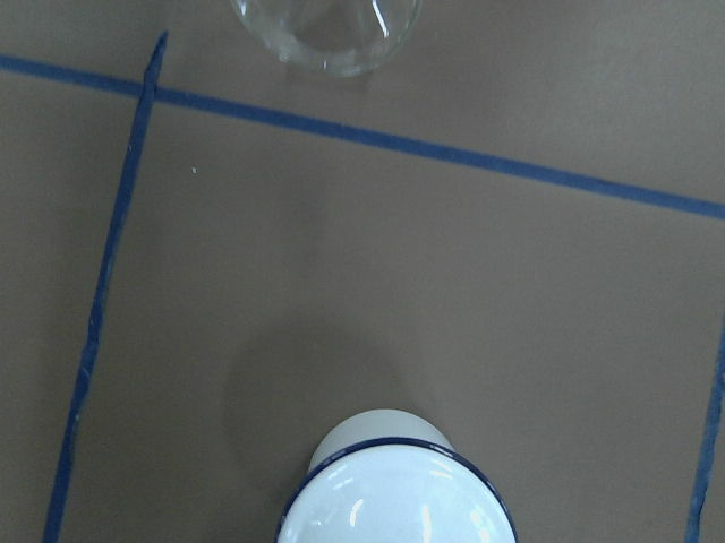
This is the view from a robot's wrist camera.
What's the z-distance of the point at (376, 199) from the camera (centimeters)? Reply in plain English. Answer: 33.7 cm from the camera.
If I'm looking through this camera, how far away is the point at (308, 161) (centimeters)? Reply in plain English. Answer: 33.8 cm.
Estimate the camera's range to the point at (196, 270). Measure in centimeters. Reply in plain English. Answer: 33.3 cm.
Give an estimate of the distance between the point at (376, 199) and the point at (168, 359). Measure in centimeters. Reply in plain English. Answer: Roughly 16.5 cm in a straight line.
How far is the point at (421, 414) from where the picture was taken (centimeters)? Reply in plain English. Answer: It's roughly 33.0 cm from the lens.
